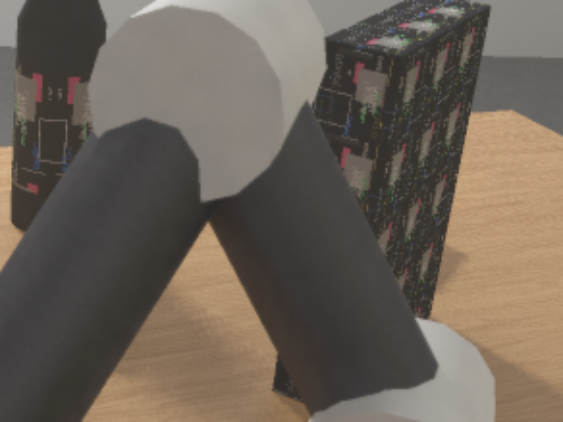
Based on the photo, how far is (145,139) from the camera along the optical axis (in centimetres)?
37.7

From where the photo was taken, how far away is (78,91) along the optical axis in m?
0.951

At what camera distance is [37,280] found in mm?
369

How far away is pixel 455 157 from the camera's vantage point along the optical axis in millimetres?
885

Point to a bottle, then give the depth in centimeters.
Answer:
(54, 58), 93.2 centimeters

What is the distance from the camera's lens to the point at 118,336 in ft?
1.239

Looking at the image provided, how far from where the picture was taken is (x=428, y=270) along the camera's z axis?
0.910 metres

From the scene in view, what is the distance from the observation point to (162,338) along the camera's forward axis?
86.7cm

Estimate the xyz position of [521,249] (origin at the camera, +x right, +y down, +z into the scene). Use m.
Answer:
(0.221, 0.035, 1.102)

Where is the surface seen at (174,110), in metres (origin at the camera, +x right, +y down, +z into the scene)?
(-0.035, -0.033, 0.375)

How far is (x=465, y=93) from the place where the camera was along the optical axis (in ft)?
2.814
